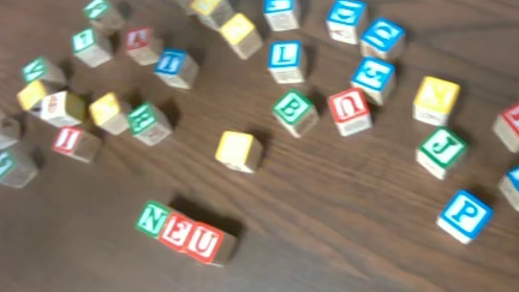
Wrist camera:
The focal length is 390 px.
> How wide is the yellow block at (x=437, y=91), for grasping purposes, in cm? Round it. Number only.
3
> Let me know whether the yellow-faced cube at (x=240, y=149) exceeds 8 centimetres in width. Reply YES or NO.
NO
